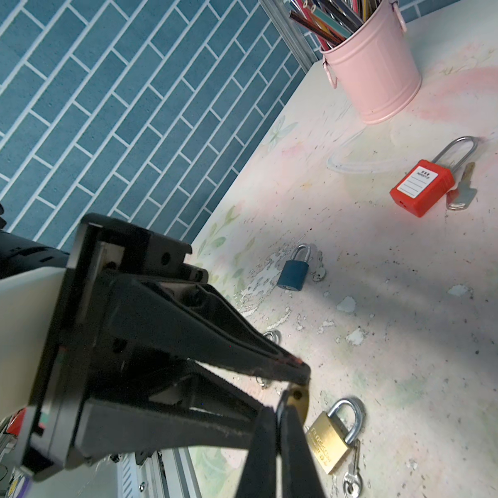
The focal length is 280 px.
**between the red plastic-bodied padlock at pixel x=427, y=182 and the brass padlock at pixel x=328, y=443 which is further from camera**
red plastic-bodied padlock

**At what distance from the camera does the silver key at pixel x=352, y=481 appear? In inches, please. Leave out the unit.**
8.4

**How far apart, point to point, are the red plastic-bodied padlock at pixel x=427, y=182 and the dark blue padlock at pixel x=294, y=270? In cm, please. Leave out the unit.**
17.1

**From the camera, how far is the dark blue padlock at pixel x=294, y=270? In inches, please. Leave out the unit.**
14.1

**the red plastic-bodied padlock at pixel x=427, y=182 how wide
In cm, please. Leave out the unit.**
3.6

